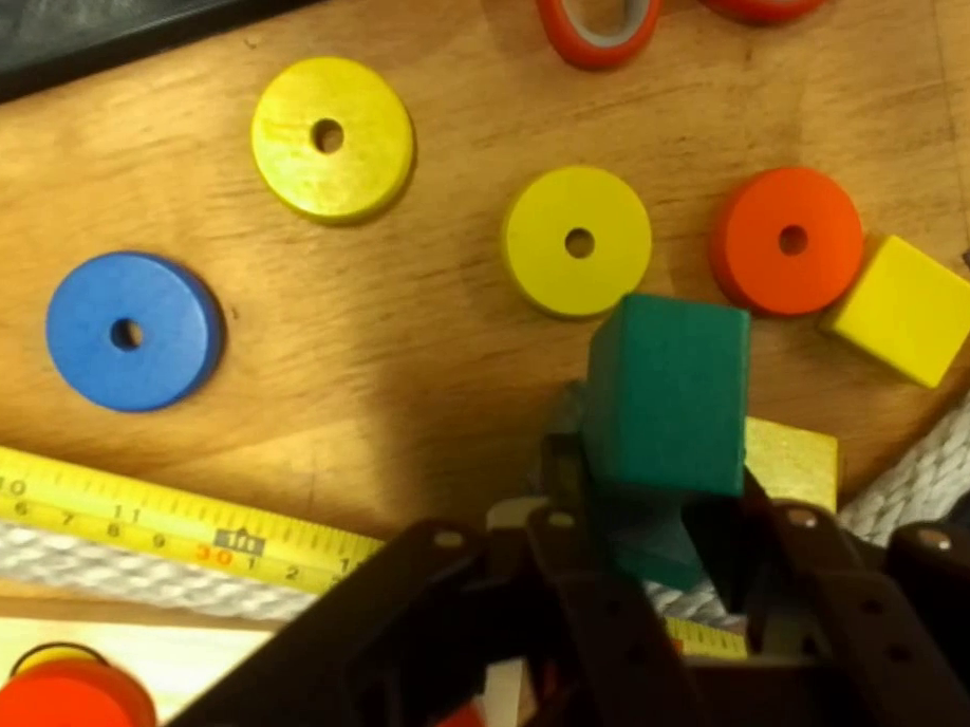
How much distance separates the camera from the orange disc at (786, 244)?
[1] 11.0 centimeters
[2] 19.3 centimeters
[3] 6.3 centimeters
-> [2] 19.3 centimeters
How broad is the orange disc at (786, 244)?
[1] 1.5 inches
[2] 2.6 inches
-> [1] 1.5 inches
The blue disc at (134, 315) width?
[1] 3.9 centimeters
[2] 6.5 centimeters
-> [1] 3.9 centimeters
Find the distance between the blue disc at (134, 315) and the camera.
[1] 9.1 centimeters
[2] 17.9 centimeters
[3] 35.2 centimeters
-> [2] 17.9 centimeters
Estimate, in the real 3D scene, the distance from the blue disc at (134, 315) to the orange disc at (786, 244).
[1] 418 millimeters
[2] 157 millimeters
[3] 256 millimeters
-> [2] 157 millimeters
